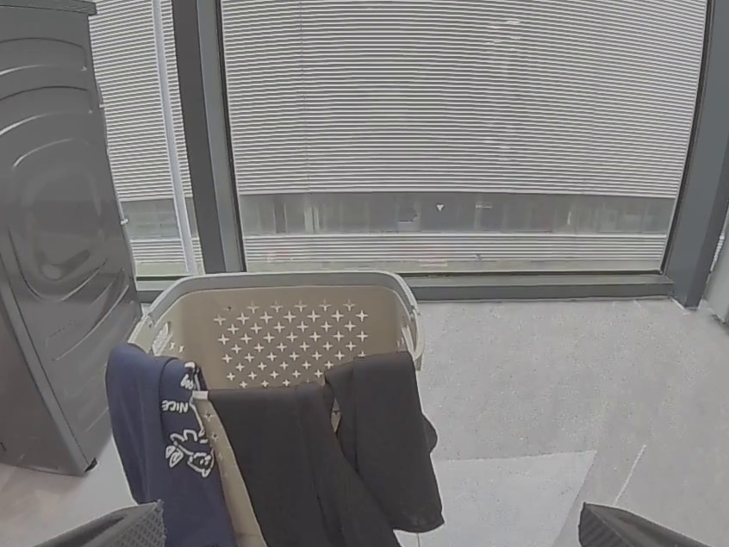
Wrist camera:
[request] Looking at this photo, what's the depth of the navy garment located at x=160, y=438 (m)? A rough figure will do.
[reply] The camera is 0.48 m from the navy garment located at x=160, y=438.
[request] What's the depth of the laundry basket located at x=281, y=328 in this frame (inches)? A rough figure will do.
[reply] The depth is 30 in.
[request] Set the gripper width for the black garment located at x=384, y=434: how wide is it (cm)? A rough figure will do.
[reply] 10 cm wide.
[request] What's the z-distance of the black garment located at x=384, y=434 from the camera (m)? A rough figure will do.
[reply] Its depth is about 0.49 m.
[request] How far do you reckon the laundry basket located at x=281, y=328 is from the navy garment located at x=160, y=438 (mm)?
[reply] 311 mm or so.
